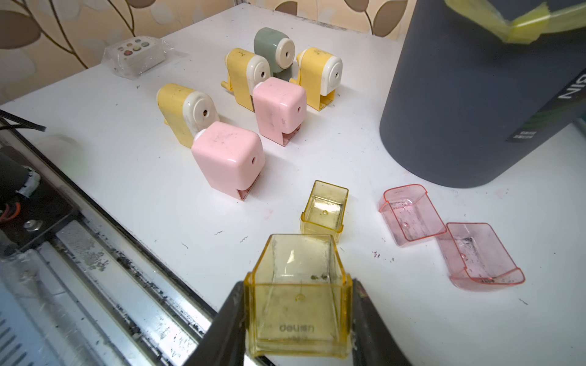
How long is the small wrapped box at x=136, y=57 please?
[1] 0.19 m
[2] 0.13 m
-> 2
Could you tell me the width of the small wrapped box at x=136, y=57?
[1] 0.02 m
[2] 0.03 m
[3] 0.05 m
[4] 0.08 m
-> 4
For this image, determine the depth of the small wrapped box at x=136, y=57.
[1] 0.15 m
[2] 0.08 m
[3] 0.26 m
[4] 0.46 m
-> 4
